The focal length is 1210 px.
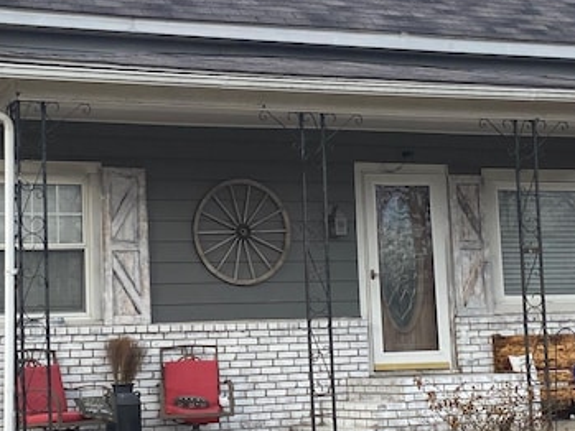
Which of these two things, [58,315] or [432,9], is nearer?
[58,315]

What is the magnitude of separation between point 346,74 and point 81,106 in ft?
6.70

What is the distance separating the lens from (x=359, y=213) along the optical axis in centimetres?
1100

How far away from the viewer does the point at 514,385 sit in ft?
33.5

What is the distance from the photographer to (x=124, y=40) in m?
10.4

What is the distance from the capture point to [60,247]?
9.93m

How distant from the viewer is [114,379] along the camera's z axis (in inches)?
386

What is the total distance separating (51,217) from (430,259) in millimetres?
3559

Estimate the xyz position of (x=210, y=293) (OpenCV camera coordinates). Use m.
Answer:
(-0.66, 0.67, 10.36)

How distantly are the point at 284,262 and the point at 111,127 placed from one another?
1.93 m

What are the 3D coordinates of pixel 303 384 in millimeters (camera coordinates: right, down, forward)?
(142, 1463, 10530)

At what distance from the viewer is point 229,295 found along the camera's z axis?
410 inches

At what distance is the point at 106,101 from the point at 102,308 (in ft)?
6.54

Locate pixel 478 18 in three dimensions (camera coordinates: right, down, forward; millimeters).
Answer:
(1878, -1938, 12034)

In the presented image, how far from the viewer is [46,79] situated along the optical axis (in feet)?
27.0

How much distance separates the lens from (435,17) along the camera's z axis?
38.8ft

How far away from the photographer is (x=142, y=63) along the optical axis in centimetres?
865

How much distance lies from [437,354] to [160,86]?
4073mm

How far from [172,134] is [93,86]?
1.79 meters

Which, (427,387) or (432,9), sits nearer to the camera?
(427,387)
